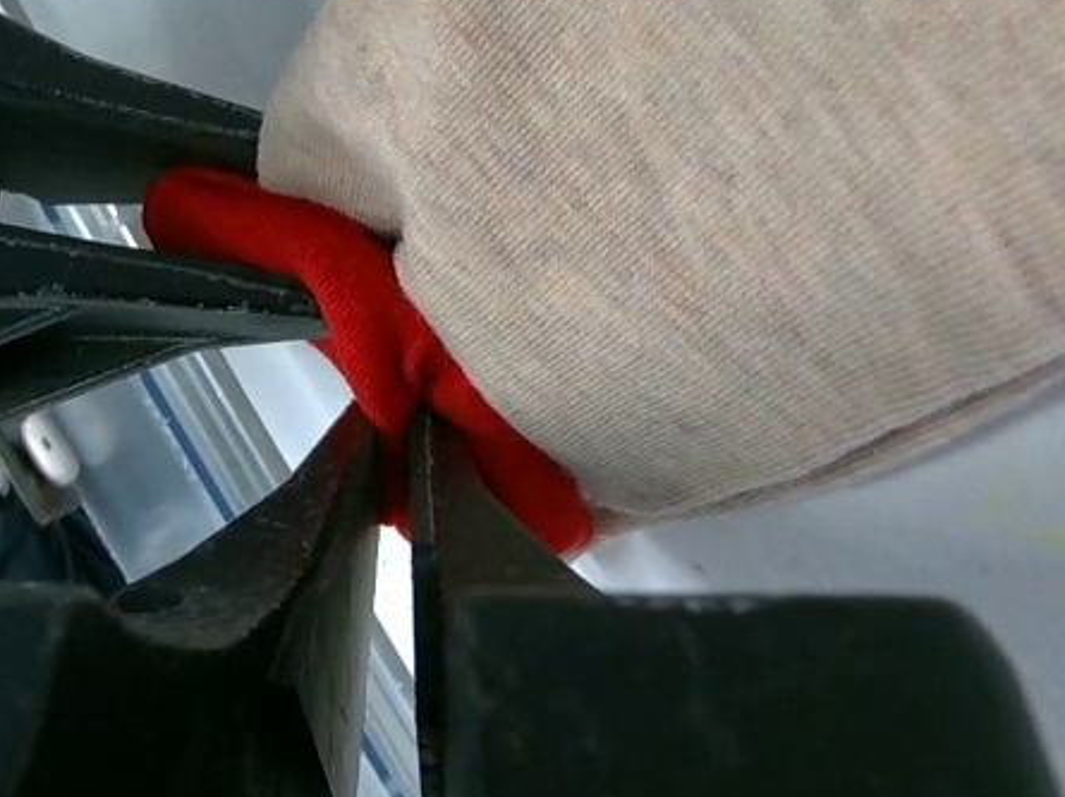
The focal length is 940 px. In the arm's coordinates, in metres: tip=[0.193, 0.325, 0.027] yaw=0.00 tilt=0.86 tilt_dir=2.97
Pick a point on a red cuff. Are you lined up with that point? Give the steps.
Red cuff: pixel (384, 348)
Where the gripper would land if lowered straight down: (481, 370)
Gap right in the image: about 0.006 m, ignoring height (the point only appears left of the landing spot because of the viewpoint)
Gap up in the image: about 0.025 m
Image right, in the arm's axes = (cos(yaw), sin(yaw)) = (cos(0.00), sin(0.00)) = (1.000, 0.000)
Image up, in the arm's axes = (-sin(yaw), cos(yaw)) = (0.000, 1.000)
Move = gap right * image right + gap up * image up = 0.006 * (1.000, 0.000) + 0.025 * (0.000, 1.000) = (0.006, 0.025) m
Goal = tip + move = (0.193, 0.325) + (0.006, 0.025) = (0.199, 0.350) m
Length of the move = sqrt(0.006^2 + 0.025^2) = 0.026 m
Lined up (within 0.02 m)? 0.026 >= 0.02, so no
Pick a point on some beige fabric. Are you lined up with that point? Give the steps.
Beige fabric: pixel (740, 65)
Where the gripper would land if lowered straight down: (481, 370)
Gap right in the image: about 0.038 m
Gap up in the image: about 0.072 m
Image right, in the arm's axes = (cos(yaw), sin(yaw)) = (cos(0.00), sin(0.00)) = (1.000, 0.000)
Image up, in the arm's axes = (-sin(yaw), cos(yaw)) = (0.000, 1.000)
Move = gap right * image right + gap up * image up = 0.038 * (1.000, 0.000) + 0.072 * (0.000, 1.000) = (0.038, 0.072) m
Goal = tip + move = (0.193, 0.325) + (0.038, 0.072) = (0.231, 0.397) m
Length of the move = sqrt(0.038^2 + 0.072^2) = 0.081 m
Lined up (within 0.02 m)? 0.081 >= 0.02, so no
